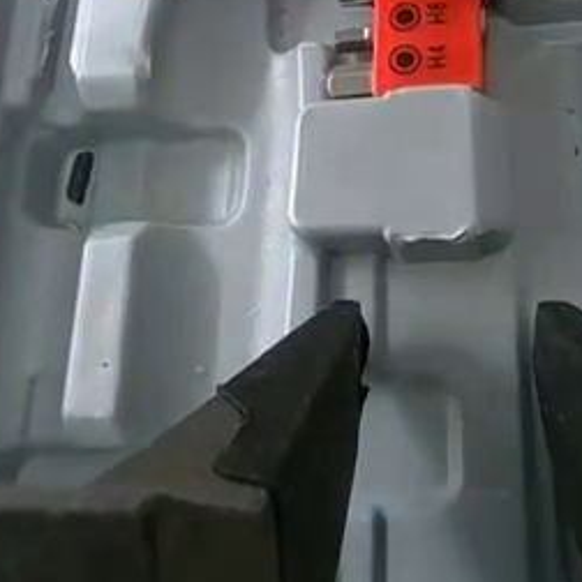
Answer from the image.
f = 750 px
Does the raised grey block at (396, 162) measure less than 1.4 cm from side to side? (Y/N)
N

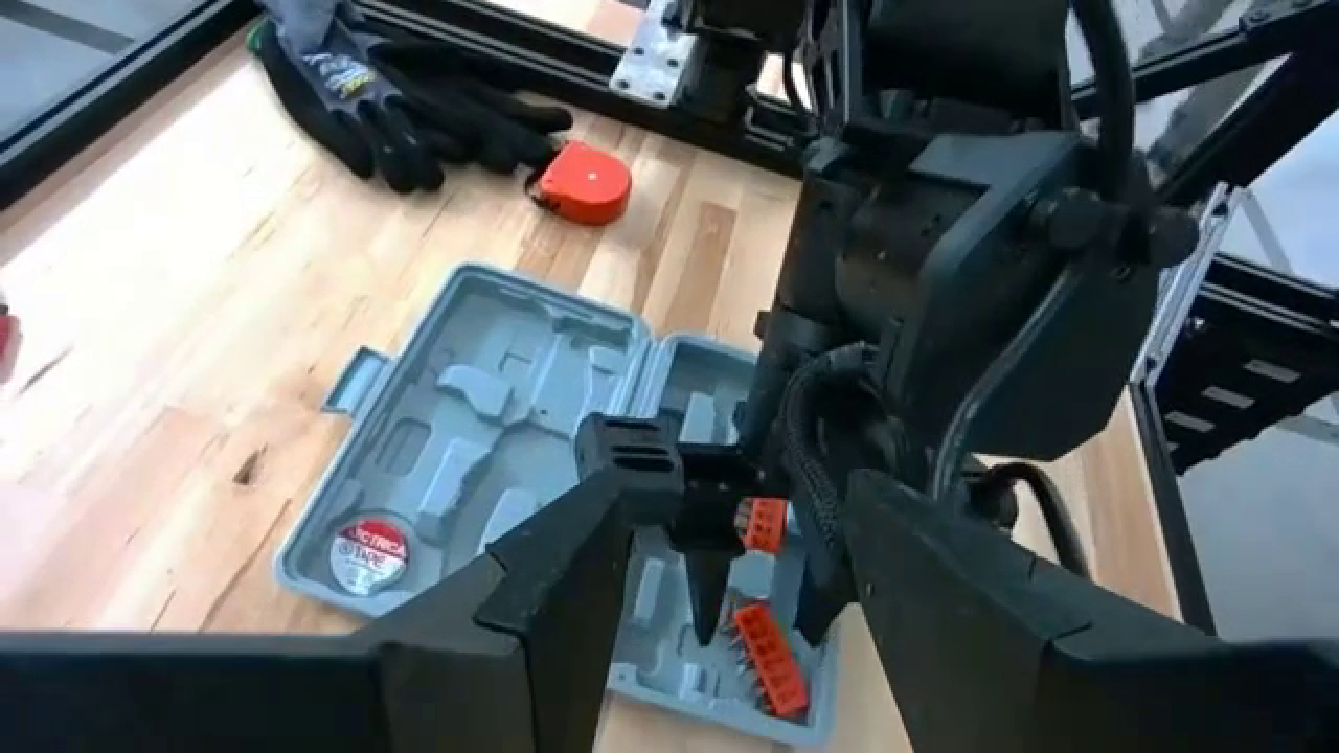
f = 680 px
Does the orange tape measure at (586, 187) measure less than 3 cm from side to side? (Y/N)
N

